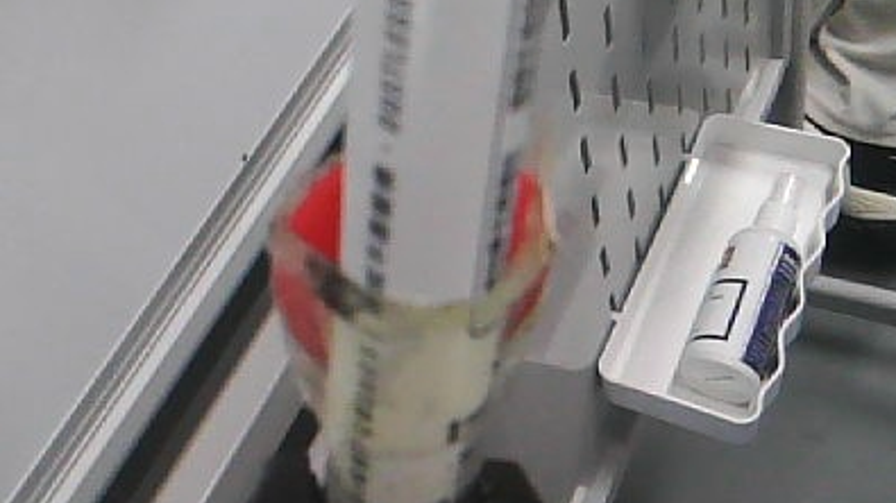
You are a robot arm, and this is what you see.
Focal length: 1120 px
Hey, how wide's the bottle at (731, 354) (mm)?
It's about 44 millimetres across.

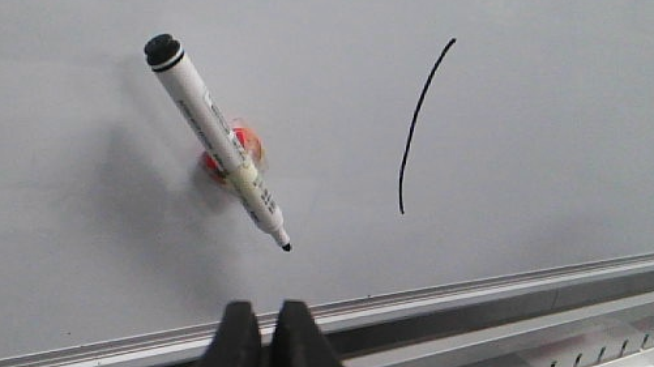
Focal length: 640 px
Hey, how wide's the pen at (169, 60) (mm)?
It's about 14 millimetres across.

